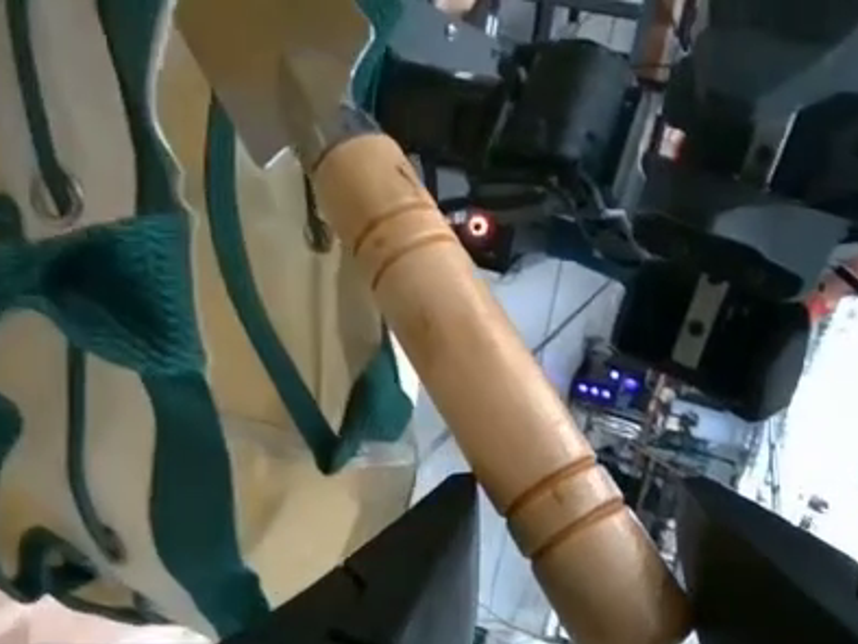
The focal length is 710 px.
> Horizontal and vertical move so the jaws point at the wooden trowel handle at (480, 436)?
Left by 1.7 centimetres, up by 1.3 centimetres.
